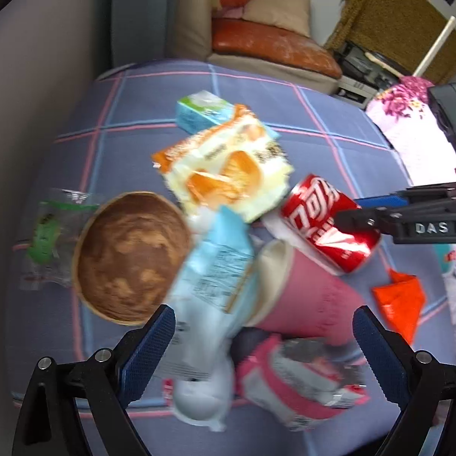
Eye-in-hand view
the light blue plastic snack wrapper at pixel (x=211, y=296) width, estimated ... 5.3 cm
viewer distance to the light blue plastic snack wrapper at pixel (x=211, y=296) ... 14.1 cm
